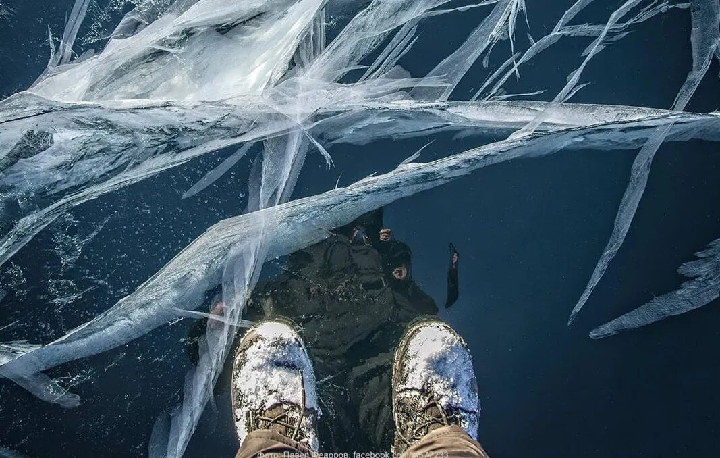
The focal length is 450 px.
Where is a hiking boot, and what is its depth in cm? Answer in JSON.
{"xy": [275, 384], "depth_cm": 62.7}
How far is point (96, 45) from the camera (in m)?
0.614
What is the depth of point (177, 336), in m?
0.643
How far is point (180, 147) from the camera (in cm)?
60.4
